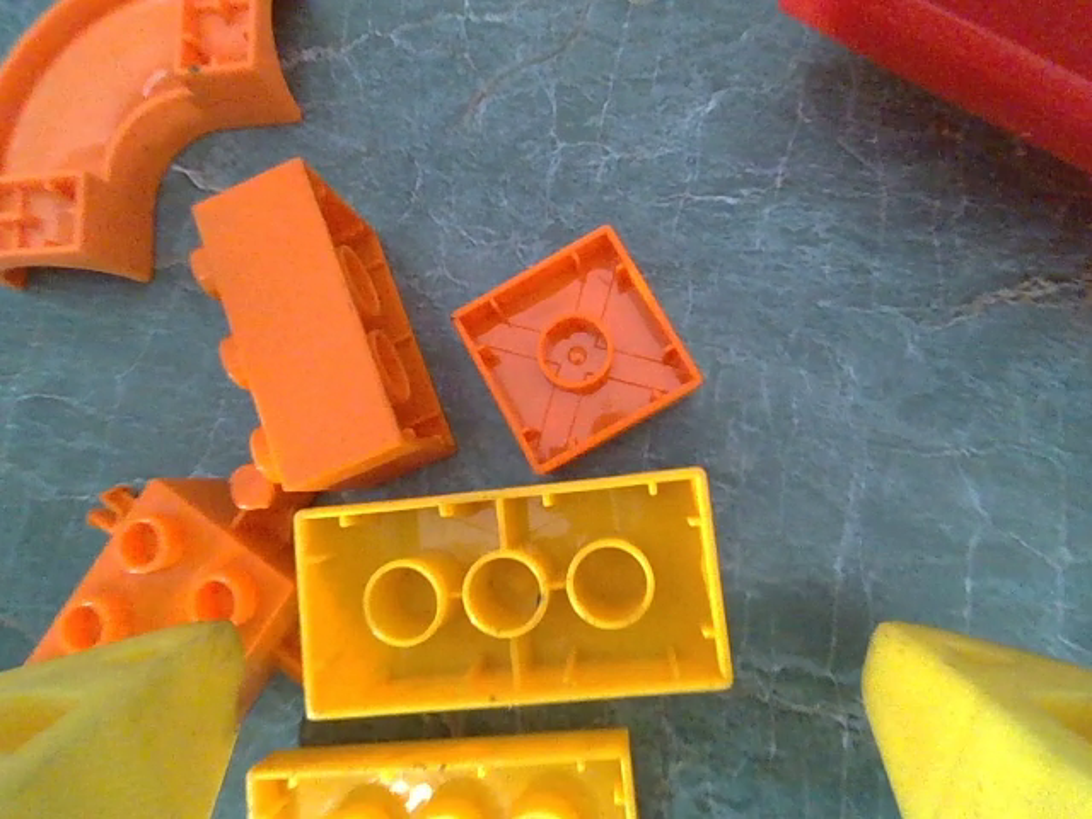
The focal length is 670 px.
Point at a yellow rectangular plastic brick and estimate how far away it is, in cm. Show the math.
Position in the image: (511, 589)
Edges: (303, 619), (719, 577)
Size in pixels = √((719 − 303)² + (619 − 577)²) = 418 px
Physical size ≈ 6.3 cm
Distance from the camera = focal length × physical size ÷ size in pixels = 670 × 6.3 ÷ 418 = 10.1 cm
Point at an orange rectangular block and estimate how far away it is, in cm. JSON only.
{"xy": [314, 350], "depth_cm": 9.8}
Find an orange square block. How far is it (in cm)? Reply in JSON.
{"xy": [577, 350], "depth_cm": 11.6}
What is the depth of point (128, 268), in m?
0.13
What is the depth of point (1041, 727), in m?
0.06
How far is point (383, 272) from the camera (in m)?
0.13
